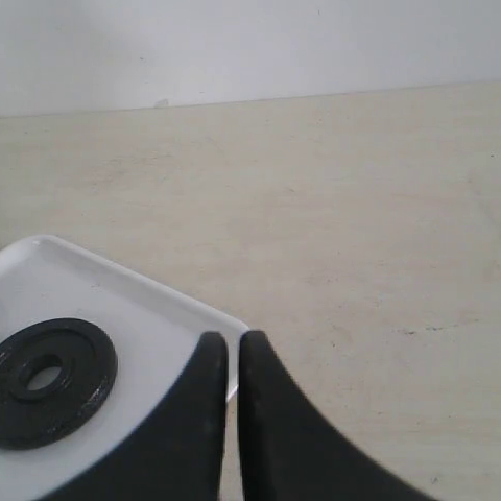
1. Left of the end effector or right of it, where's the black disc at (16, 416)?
Left.
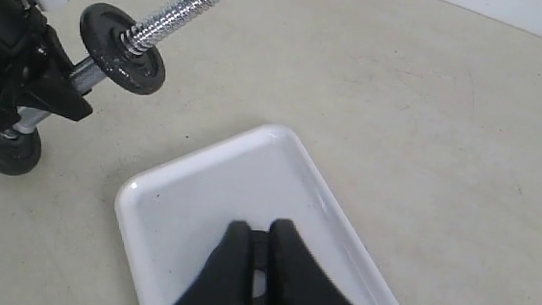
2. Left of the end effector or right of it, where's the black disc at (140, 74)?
Left.
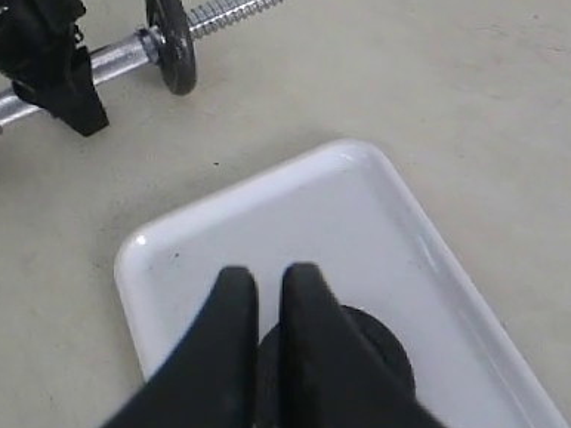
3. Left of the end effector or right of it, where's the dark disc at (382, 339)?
Right.
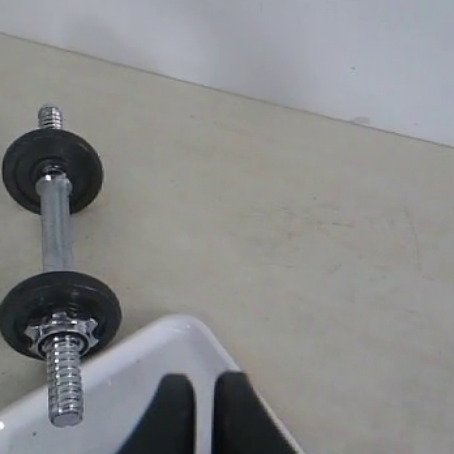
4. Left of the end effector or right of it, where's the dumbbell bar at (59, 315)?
Left.
